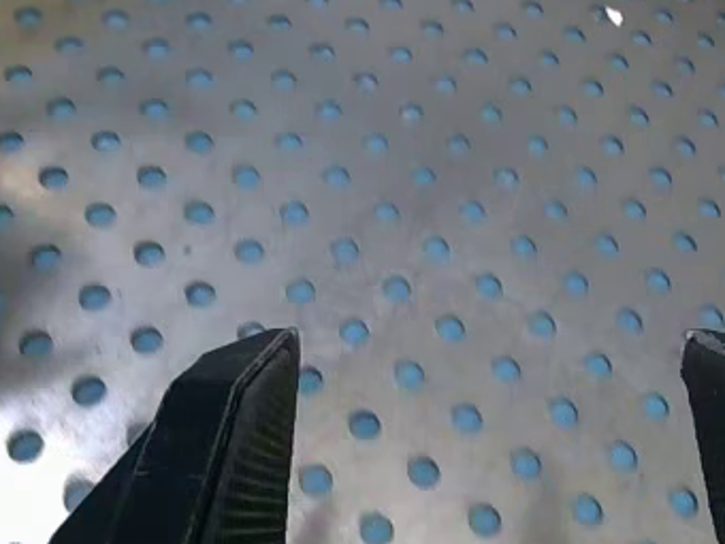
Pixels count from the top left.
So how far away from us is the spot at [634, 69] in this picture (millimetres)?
About 236 millimetres from the camera.
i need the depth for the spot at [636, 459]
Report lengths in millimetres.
It's roughly 172 millimetres from the lens.
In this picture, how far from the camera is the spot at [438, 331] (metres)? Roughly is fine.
0.18 metres from the camera.
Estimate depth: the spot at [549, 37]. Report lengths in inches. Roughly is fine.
I'd estimate 9 inches.
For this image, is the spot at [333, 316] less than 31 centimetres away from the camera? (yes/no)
yes
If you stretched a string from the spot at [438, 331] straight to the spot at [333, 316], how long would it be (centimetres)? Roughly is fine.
~2 centimetres
